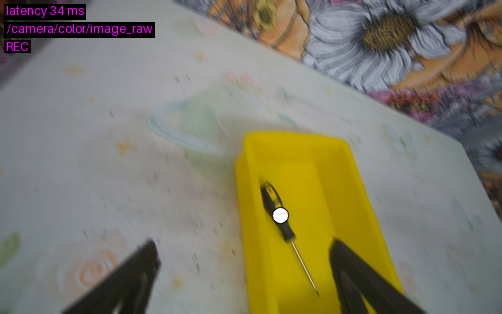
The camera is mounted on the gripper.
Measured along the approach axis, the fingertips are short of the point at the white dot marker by 121 millimetres.
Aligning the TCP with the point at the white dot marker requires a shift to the right.
